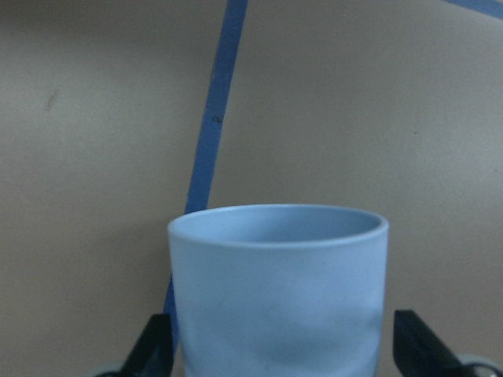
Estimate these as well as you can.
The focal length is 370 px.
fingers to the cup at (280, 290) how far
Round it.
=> 6 cm
